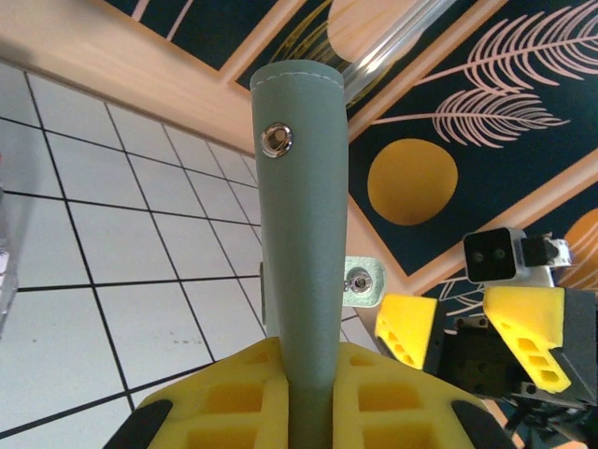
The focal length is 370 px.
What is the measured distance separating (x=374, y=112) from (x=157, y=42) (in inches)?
17.98

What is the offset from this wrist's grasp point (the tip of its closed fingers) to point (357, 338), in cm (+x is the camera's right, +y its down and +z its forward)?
(10.6, 16.4, 56.4)

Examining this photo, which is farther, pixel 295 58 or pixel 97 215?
pixel 295 58

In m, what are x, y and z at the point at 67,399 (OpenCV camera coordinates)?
(-0.163, 0.123, 0.260)

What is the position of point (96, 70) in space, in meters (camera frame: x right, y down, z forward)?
(-0.285, -0.222, 0.521)

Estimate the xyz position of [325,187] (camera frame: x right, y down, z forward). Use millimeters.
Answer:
(5, -7, 71)

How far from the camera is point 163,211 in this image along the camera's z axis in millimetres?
470

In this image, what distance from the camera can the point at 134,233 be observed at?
0.408 meters

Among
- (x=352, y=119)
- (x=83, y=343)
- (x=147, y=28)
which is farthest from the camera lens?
(x=352, y=119)

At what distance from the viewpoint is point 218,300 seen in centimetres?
44.4

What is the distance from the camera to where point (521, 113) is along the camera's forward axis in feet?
2.159

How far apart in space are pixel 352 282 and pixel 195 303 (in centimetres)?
29.8

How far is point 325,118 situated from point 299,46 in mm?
689

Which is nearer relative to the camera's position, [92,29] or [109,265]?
[109,265]

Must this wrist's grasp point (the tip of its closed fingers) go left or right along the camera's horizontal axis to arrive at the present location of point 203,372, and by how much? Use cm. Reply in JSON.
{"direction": "left", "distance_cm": 2.0}

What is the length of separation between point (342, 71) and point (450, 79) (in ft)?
0.734

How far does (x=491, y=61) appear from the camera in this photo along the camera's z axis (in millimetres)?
688

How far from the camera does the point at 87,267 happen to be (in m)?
0.338

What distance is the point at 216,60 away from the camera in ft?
2.011

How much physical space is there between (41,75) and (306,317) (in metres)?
0.549

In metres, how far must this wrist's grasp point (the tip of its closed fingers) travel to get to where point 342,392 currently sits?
0.028

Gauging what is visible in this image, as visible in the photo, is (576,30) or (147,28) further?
(576,30)

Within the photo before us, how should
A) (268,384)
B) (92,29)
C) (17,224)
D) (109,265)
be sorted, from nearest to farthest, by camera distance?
1. (268,384)
2. (17,224)
3. (109,265)
4. (92,29)

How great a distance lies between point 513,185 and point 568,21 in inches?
11.46

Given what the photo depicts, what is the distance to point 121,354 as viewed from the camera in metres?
0.310

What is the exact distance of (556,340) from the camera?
7.15 inches

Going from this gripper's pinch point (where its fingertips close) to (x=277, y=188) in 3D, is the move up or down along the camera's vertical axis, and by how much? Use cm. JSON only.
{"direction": "up", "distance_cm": 4.1}
